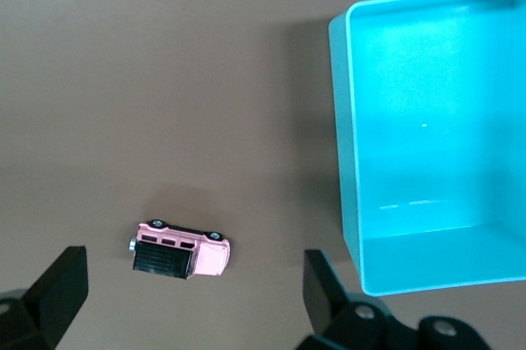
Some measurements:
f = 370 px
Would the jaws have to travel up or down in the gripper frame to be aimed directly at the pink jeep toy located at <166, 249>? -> down
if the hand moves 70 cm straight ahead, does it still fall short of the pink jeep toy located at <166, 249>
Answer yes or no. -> no
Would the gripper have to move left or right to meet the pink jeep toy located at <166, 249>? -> left
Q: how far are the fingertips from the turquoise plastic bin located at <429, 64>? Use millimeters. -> 415 mm
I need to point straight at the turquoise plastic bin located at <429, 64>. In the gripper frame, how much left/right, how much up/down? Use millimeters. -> right: 269 mm, up: 98 mm
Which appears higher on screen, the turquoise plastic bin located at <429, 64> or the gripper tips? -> the turquoise plastic bin located at <429, 64>
